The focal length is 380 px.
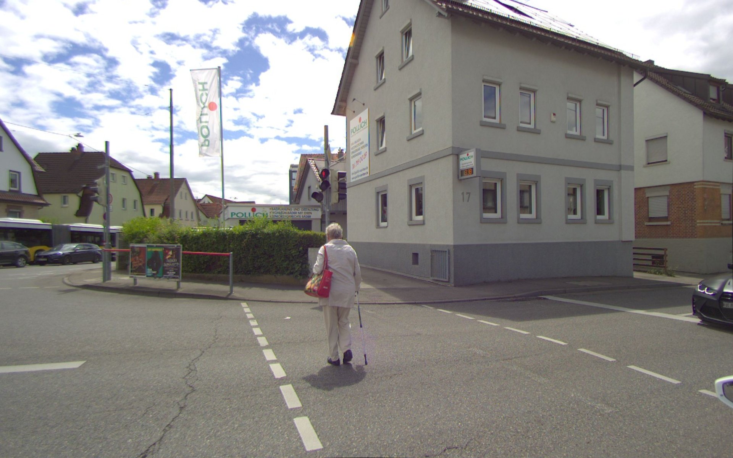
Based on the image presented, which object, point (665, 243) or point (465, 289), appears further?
point (665, 243)

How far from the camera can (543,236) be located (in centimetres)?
1366

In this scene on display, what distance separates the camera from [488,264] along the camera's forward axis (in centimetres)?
1250

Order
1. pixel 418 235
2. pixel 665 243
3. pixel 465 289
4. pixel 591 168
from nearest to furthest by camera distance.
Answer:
pixel 465 289 → pixel 418 235 → pixel 591 168 → pixel 665 243

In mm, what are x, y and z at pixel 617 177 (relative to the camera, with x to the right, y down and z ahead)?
(10151, -2141, 15370)

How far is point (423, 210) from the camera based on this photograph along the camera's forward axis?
517 inches

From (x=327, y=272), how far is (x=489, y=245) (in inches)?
374

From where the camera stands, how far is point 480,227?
1243cm

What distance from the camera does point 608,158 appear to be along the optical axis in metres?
15.3

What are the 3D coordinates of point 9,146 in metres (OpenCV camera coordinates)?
(-29.01, -6.61, 30.33)

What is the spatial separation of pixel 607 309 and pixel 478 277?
4.40 meters

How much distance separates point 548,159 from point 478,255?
15.2 ft

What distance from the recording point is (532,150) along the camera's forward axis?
1345 centimetres

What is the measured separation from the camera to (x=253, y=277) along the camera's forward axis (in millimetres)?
11116

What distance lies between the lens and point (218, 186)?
22.1 metres

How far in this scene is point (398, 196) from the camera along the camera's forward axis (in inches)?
584

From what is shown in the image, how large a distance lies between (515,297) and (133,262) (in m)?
10.4

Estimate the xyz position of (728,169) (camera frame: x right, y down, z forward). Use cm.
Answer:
(1864, -312, 1949)

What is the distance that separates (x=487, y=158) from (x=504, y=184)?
1.09 m

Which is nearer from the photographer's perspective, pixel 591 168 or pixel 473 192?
pixel 473 192

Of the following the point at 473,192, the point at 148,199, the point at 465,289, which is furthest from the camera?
the point at 148,199

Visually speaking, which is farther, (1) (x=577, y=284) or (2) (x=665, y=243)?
(2) (x=665, y=243)

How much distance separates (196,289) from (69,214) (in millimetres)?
38806
